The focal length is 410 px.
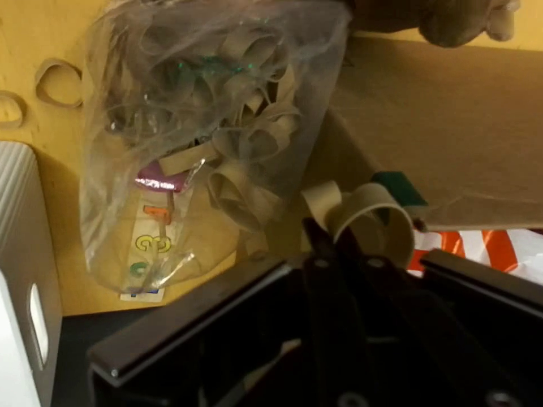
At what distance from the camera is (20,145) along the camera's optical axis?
0.37 m

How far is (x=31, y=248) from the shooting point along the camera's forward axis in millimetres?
359

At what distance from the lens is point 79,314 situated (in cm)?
53.2

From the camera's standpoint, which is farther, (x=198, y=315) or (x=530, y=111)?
(x=530, y=111)

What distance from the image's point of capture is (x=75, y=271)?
0.48 m

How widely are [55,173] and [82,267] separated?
132 millimetres

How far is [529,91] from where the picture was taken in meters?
0.32

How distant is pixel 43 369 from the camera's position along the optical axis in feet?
1.26

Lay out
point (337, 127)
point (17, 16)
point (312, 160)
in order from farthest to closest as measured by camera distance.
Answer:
point (17, 16) → point (312, 160) → point (337, 127)

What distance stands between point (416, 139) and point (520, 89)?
0.15m

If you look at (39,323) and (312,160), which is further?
(39,323)

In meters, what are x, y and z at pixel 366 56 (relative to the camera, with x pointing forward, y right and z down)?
(0.334, 0.076, -0.117)

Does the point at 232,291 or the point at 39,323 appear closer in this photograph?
the point at 232,291

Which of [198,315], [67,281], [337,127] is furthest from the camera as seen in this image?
[67,281]

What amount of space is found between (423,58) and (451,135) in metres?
0.14

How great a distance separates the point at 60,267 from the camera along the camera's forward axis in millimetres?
477

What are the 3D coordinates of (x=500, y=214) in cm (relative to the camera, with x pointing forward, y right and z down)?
(18.3, 9.9, 0.5)

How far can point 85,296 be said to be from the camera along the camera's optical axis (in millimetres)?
514

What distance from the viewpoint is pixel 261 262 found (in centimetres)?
12.6

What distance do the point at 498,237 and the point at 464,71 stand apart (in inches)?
5.93

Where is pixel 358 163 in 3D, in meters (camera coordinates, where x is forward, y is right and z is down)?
(0.210, 0.043, -0.020)

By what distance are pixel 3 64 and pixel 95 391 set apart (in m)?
0.35

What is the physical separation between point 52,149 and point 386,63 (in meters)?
0.31
